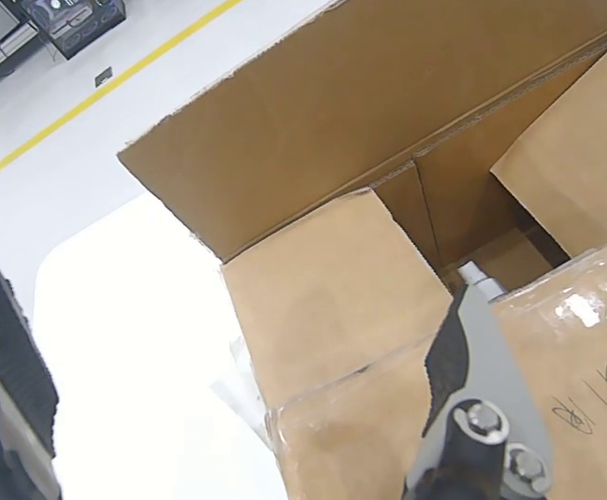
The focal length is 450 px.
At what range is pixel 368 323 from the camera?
263 millimetres

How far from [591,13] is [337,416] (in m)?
0.28

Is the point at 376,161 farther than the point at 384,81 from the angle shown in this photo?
Yes

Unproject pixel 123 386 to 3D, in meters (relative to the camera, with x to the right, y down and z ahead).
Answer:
(-0.209, 0.160, 0.493)

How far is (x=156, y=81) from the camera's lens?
2077 millimetres

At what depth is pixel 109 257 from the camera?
0.61 m

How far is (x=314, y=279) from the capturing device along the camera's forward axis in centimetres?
29.1

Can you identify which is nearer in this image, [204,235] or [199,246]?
[204,235]

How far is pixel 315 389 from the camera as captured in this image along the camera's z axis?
24.0 cm

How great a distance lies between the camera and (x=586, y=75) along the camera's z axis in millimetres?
314

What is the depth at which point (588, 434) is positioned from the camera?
20.0 cm

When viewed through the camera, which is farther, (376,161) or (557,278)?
(376,161)

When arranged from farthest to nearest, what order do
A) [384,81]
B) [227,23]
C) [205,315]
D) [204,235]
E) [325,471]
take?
[227,23]
[205,315]
[204,235]
[384,81]
[325,471]

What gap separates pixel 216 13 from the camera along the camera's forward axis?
7.188 ft

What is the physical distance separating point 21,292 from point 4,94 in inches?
75.76

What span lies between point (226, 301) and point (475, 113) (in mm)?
313

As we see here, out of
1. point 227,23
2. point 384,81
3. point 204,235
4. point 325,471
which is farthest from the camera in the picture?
point 227,23

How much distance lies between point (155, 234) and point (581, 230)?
482 mm

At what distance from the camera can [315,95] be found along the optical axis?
260 millimetres

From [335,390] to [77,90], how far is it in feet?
8.76

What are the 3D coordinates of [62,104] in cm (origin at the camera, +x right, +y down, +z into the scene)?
(-134.9, -83.1, 234.3)

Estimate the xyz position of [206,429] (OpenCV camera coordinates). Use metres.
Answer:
(-0.096, 0.180, 0.433)

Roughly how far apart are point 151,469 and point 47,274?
386 mm
